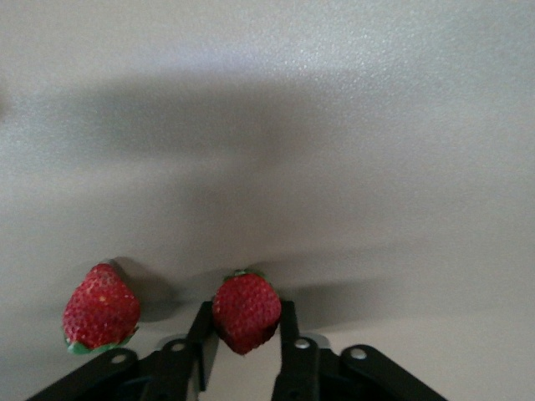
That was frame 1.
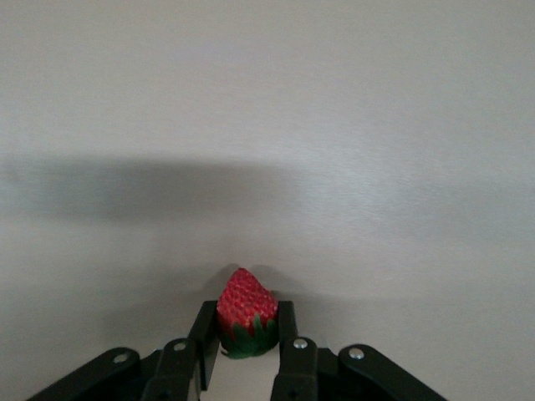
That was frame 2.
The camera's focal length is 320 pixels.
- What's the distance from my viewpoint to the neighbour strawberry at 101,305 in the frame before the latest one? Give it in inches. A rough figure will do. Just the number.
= 5
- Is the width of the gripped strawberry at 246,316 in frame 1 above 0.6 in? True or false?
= true
